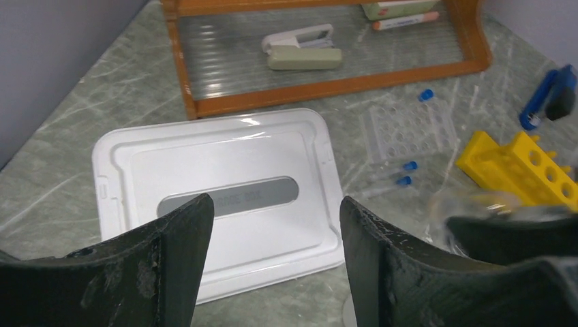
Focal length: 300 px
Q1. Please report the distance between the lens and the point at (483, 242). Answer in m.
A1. 0.210

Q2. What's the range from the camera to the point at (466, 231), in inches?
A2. 8.7

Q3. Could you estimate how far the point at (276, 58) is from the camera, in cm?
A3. 37.7

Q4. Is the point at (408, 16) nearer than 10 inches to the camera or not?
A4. No

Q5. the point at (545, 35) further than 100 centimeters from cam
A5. No

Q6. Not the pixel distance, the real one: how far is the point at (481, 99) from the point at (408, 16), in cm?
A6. 19.5

